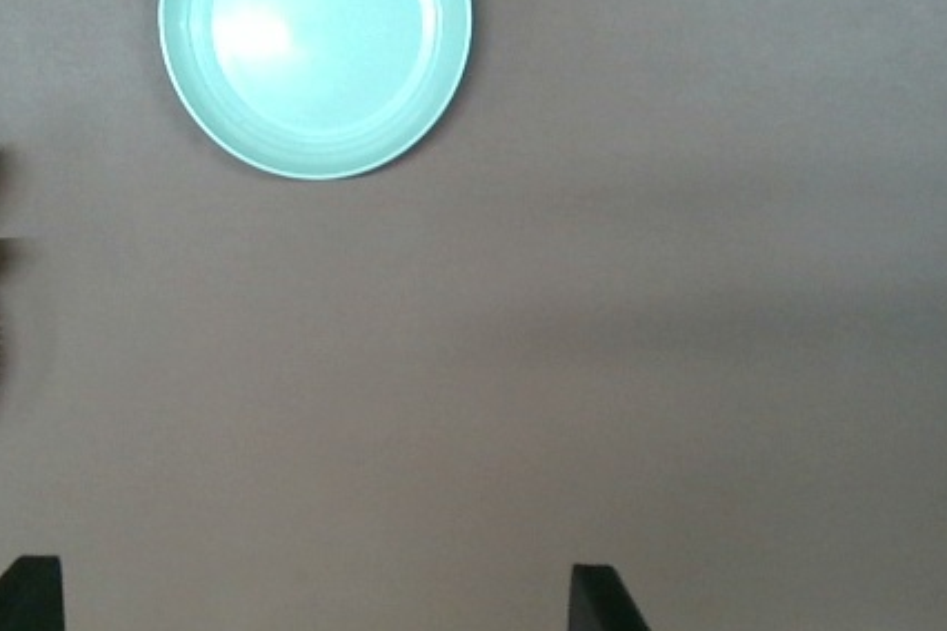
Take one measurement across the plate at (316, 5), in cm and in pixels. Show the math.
True span: about 19.8 cm
Edges: (158, 17), (470, 17)
Span in the image = 470 - 158 = 312 px
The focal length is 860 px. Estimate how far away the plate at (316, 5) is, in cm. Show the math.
Distance = focal length * true span / span in the image = 860 * 19.8 / 312 = 54.6 cm
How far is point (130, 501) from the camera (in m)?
0.643
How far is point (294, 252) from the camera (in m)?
0.601
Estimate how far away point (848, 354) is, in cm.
61.4
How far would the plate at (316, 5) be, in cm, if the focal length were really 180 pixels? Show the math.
Distance = focal length * true span / span in the image = 180 * 19.8 / 312 = 11.4 cm
